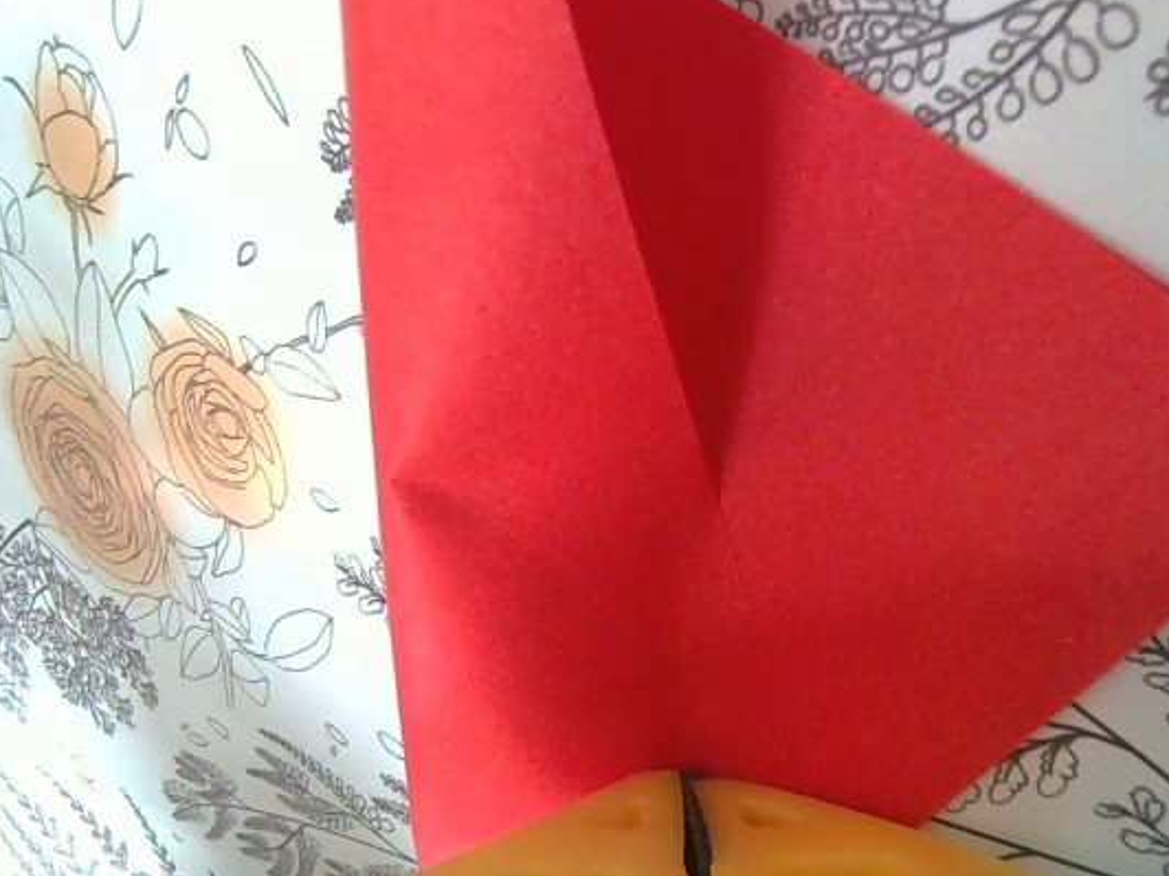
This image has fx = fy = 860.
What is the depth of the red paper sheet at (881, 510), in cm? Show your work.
Actual size ≈ 6.1 cm
Endpoints: (846, 81), (907, 818)
Size in pixels = sqrt((907 - 846)^2 + (818 - 81)^2) = 740 px
Distance = focal length * actual size / size in pixels = 860 * 6.1 / 740 = 7.1 cm
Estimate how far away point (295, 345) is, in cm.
9.7
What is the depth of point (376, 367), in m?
0.089
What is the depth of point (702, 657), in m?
0.081
